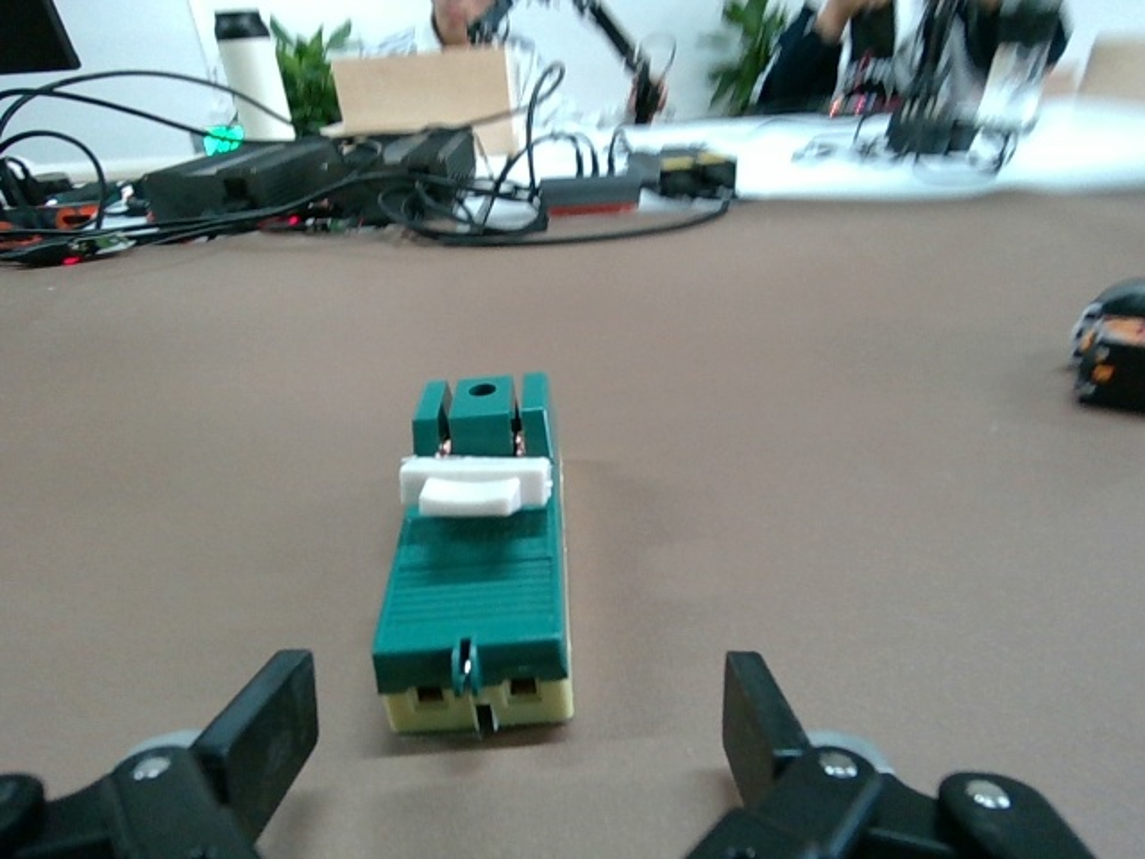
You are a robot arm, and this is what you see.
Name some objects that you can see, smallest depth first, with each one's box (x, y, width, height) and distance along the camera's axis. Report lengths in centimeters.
1. green circuit breaker: [372, 372, 200, 362]; 15.6 cm
2. white cup: [215, 11, 80, 130]; 91.3 cm
3. cardboard box: [324, 47, 197, 109]; 100.4 cm

